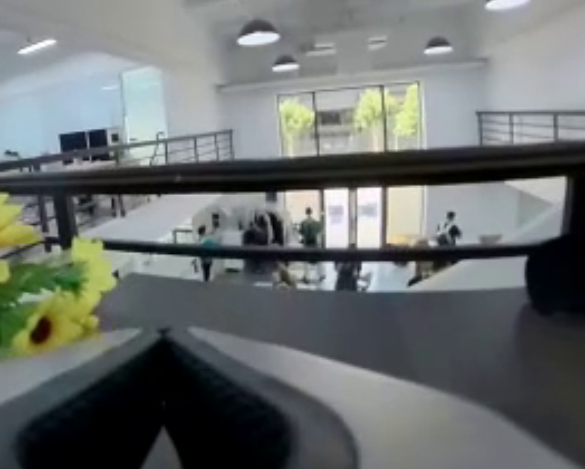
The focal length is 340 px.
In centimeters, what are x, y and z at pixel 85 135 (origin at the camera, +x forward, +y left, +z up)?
(409.7, 290.9, 137.4)

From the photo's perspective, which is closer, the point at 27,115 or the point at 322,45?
the point at 27,115

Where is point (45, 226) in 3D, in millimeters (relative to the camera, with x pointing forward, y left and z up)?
(2515, 2156, -19)

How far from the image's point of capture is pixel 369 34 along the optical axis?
6.337 m

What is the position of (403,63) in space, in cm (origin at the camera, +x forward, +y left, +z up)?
(685.7, -250.7, 340.9)

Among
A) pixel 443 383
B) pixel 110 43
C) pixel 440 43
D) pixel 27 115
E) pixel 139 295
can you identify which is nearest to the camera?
pixel 443 383

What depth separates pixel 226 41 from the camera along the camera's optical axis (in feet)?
20.759

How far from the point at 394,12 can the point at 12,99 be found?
25.130 feet

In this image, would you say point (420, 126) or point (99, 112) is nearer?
point (99, 112)

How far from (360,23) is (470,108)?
308.2cm

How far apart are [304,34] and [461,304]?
22.574 ft

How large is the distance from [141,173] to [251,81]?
21.613 ft

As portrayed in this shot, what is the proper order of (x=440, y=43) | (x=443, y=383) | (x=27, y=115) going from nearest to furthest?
(x=443, y=383), (x=27, y=115), (x=440, y=43)

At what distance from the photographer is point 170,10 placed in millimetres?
4493

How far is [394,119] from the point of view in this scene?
728.3cm

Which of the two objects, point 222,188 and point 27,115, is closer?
point 222,188

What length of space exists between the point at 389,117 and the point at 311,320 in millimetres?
7361

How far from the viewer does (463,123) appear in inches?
291.76

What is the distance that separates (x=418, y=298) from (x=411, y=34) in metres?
7.466

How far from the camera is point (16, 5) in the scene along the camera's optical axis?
5.562 feet

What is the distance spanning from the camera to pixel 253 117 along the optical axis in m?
7.078

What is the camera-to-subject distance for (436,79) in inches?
277.01

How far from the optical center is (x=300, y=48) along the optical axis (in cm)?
641.1
